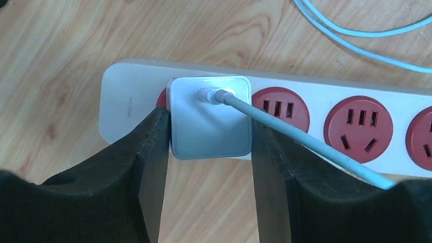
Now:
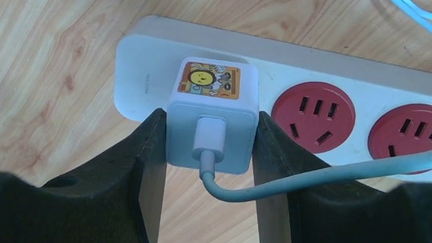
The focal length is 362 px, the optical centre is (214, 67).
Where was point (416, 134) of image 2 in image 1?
[360, 122]
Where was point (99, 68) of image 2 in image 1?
[82, 112]
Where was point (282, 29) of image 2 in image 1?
[239, 57]
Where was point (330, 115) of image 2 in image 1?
[288, 113]
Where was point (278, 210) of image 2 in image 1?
on the gripper
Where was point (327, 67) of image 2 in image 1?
[280, 76]
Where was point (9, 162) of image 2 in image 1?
out of view
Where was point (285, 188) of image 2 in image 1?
on the gripper
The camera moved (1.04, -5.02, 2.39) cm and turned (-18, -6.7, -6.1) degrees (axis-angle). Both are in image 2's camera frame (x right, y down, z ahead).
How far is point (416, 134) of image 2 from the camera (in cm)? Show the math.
Match in image 1: (360, 122)
Lens distortion: small
Without the rotation = (360, 122) rotated by (18, 6.7, 6.1) degrees = (410, 26)
Shift in y = 26 - 134 = -108 px
Pixels from centre = 26 - 67 = -41 px
Depth = (focal length · move down - pixels from centre · move ahead) / shift = (362 · (-5.02) - (-41) · 2.39) / (-108) = (-1817.24 - (-97.99)) / (-108) = -1719.25 / (-108) = 15.9 cm
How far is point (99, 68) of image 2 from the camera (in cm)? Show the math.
Match in image 1: (82, 112)
Lens distortion: small
Without the rotation = (82, 112) rotated by (18, 6.7, 6.1) degrees = (129, -14)
Shift in y = -14 - 68 = -82 px
Pixels from centre = -14 - 67 = -81 px
Depth = (focal length · move down - pixels from centre · move ahead) / shift = (362 · (-5.02) - (-81) · 2.39) / (-82) = (-1817.24 - (-193.59)) / (-82) = -1623.65 / (-82) = 19.8 cm
